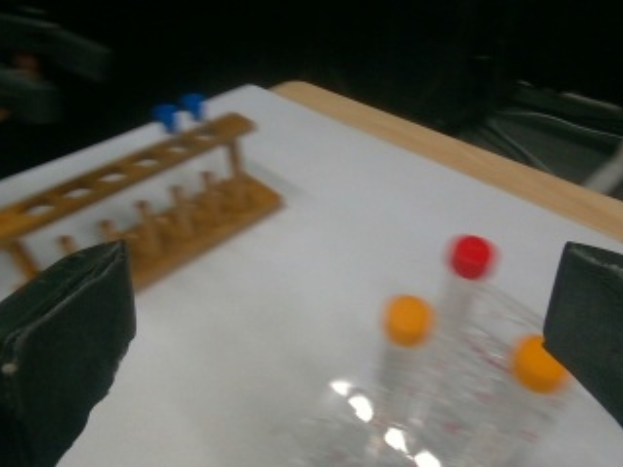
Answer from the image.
How far does the tubes at (409, 320) lie from the point of view of this shot?
1) 0.6 ft 2) 1.0 ft 3) 0.3 ft
=> 1
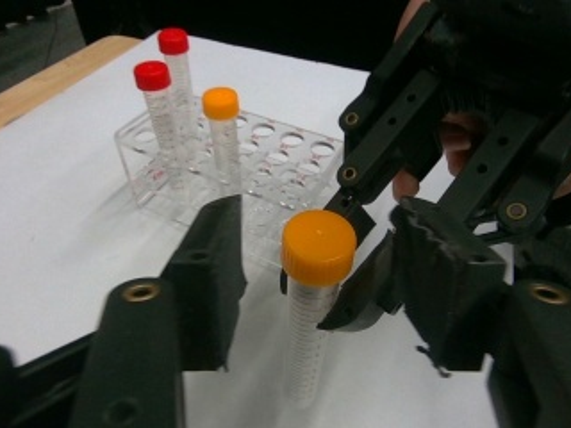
How far does the point at (409, 284) lie from the point of view of this shot?
1) 0.2 ft 2) 0.1 ft 3) 0.3 ft 4) 0.5 ft
=> 3
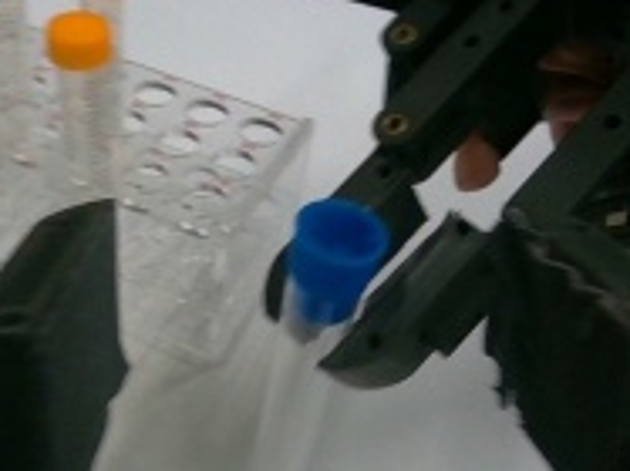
How far does the point at (5, 324) lie from the point of view of this shot?
1) 0.2 ft 2) 0.1 ft
=> 1
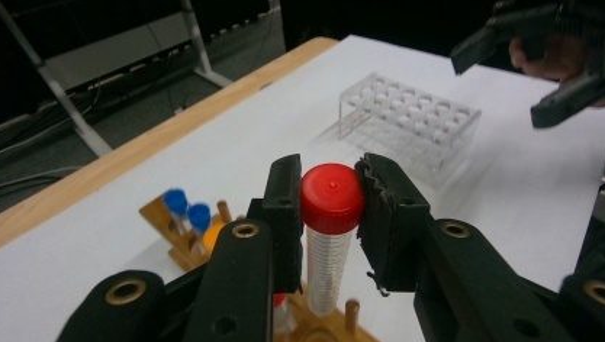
How far does the white sheet at (234, 149) lie from the point of view of this shot?
1) 0.9 ft 2) 1.5 ft
=> 2
